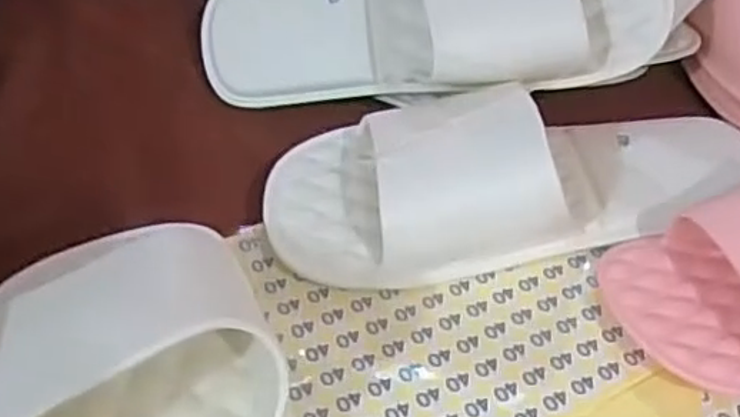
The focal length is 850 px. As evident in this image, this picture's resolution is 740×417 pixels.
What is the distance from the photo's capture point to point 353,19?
462mm

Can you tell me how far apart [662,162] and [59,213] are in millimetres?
304

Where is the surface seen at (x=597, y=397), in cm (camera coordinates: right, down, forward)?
(9.1, 7.6, 33.0)

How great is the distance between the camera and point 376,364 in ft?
1.141

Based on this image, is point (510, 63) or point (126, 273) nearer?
point (126, 273)

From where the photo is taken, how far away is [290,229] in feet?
1.262

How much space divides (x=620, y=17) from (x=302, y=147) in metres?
0.171

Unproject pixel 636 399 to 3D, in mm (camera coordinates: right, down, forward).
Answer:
(106, 76, 327)

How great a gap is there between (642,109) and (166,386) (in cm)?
30.2

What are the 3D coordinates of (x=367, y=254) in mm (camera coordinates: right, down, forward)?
(0, 21, 379)

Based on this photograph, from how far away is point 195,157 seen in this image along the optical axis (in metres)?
0.465

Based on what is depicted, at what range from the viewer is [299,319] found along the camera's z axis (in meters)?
0.365

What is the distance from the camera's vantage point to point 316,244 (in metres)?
0.378

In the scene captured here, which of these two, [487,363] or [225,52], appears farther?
[225,52]

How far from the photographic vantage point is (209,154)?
0.466 metres

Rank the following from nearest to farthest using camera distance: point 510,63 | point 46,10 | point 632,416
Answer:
point 632,416
point 510,63
point 46,10

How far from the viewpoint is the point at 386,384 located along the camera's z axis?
0.340m

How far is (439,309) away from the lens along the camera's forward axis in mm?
368

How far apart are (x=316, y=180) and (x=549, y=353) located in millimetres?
139

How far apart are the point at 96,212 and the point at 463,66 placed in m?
0.202

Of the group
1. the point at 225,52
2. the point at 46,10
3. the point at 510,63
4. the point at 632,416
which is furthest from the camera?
the point at 46,10

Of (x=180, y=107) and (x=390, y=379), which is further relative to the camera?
(x=180, y=107)

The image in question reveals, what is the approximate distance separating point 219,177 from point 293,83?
6.5 cm
